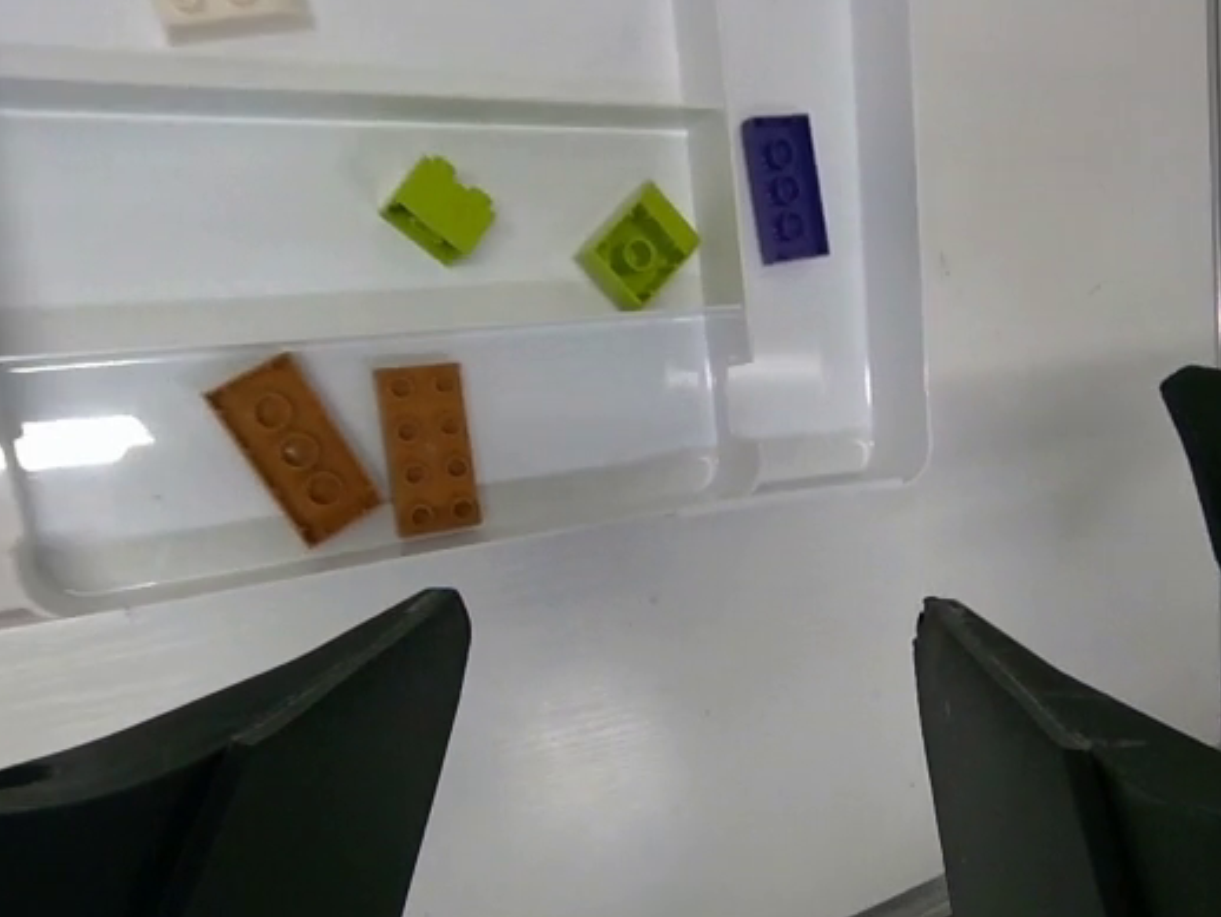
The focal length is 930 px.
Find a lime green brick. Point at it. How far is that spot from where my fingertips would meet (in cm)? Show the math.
Where the fingertips would meet: at (678, 617), depth ≈ 14.9 cm
Lime green brick: at (647, 239), depth ≈ 38.1 cm
Forward = object depth − fingertip depth = 38.1 − 14.9 = 23.2 cm
Right of the fingertips ≈ -2.3 cm
Down from the fingertips ≈ -13.0 cm
Total distance = √(forward² + right² + down²) = √(23.2² + (-2.3)² + (-13.0)²) = 26.7 cm
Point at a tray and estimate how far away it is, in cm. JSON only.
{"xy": [175, 227], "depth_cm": 31.1}
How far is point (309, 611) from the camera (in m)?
0.35
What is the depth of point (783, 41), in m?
0.42
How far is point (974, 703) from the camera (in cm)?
11.2
